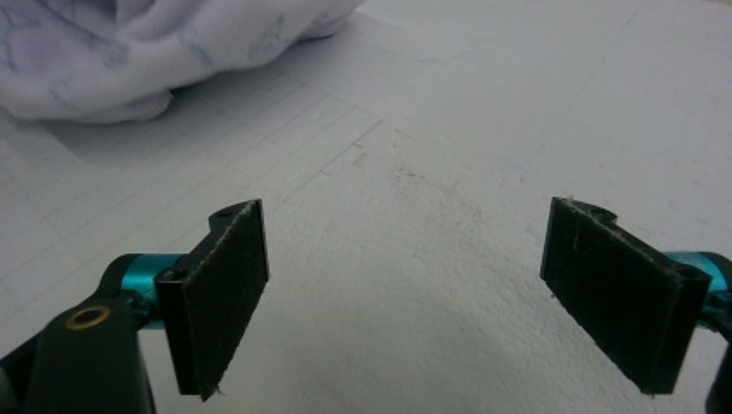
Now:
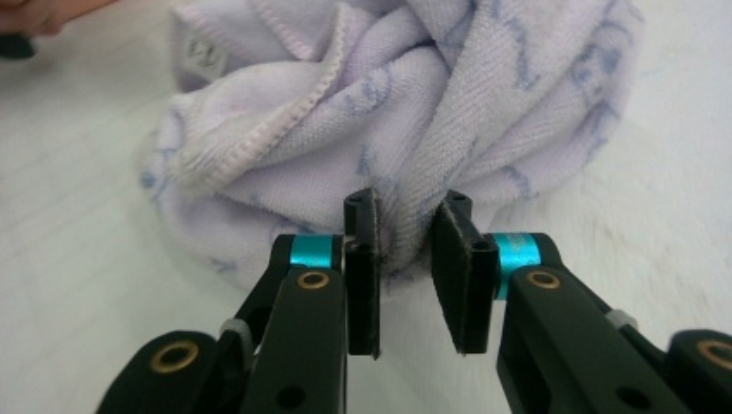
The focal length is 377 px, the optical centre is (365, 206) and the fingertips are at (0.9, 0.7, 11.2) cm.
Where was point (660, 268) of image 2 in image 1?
[450, 194]
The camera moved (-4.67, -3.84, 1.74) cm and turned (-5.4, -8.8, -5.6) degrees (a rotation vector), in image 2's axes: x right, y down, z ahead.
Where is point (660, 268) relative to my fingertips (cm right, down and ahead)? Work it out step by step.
Match in image 1: (450, 194)
Lens distortion: small
Corrected for the turn = (450, 194) rotated by (5.4, 8.8, 5.6) degrees = (517, 169)
Parallax in x = 517 − 660 = -143 px
Pixels from centre = 517 − 365 = 152 px
Depth = (focal length × move right − pixels from centre × move ahead) ÷ parallax = (377 × (-4.67) − 152 × 1.74) ÷ (-143) = (-1760.59 − 264.48) ÷ (-143) = -2025.07 ÷ (-143) = 14.2 cm
Right of the camera ≈ 11.3 cm
Down from the camera ≈ 2.3 cm
From the fingertips = (right, down, depth) − fingertips = (11.3, 2.3, 14.2) − (0.9, 0.7, 11.2) = (10.4, 1.6, 3.0) cm
Would closing now pinch that exact spot? no
